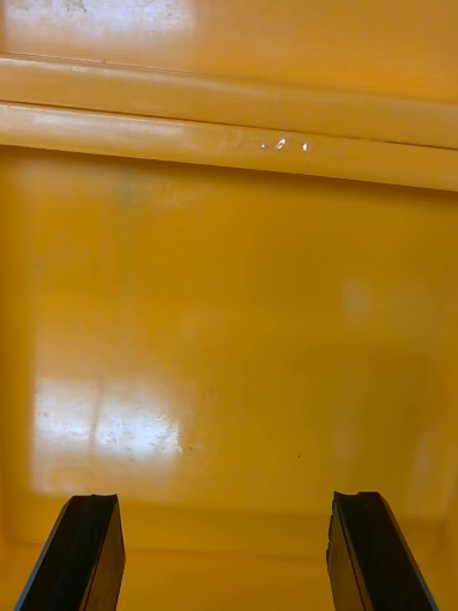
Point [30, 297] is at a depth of 0.263 m.
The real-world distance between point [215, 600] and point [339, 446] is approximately 0.133 m.
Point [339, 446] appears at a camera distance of 0.303 m.
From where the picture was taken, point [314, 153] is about 0.174 m away.
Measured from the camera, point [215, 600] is 0.317 m away.
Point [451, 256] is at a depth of 0.258 m.
